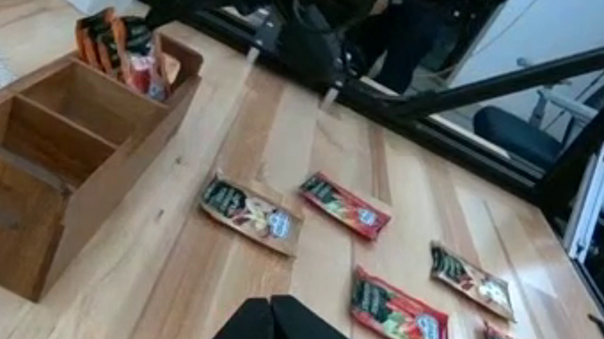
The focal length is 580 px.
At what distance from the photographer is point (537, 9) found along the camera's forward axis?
11.094 ft

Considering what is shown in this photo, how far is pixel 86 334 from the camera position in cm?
25.2

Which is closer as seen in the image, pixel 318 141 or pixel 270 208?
pixel 270 208

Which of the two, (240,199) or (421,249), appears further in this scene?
(421,249)

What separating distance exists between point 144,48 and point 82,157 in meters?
0.131

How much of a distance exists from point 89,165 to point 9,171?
8.4 centimetres

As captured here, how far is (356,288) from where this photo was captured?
1.307 feet

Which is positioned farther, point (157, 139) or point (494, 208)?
point (494, 208)

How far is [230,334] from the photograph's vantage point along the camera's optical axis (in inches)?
3.34

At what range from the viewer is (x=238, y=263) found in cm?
35.8

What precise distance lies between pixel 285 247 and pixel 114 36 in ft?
0.602

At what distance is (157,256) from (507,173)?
595 millimetres

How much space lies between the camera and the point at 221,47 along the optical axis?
0.720m

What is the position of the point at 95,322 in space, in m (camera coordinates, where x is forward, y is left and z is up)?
(0.260, 0.099, -0.073)

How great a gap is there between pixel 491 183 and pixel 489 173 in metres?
0.015

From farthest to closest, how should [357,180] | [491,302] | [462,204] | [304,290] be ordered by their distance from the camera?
1. [462,204]
2. [357,180]
3. [491,302]
4. [304,290]

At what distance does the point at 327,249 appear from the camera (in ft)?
1.410

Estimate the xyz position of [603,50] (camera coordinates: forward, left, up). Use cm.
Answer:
(72.1, -33.7, 13.2)

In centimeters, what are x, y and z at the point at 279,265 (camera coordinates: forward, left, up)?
(38.0, 1.6, -6.4)

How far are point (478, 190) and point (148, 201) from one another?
1.614 ft

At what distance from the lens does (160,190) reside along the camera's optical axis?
0.383m

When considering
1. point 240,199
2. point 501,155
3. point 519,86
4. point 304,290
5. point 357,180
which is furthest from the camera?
point 501,155

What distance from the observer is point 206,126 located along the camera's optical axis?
1.651 feet
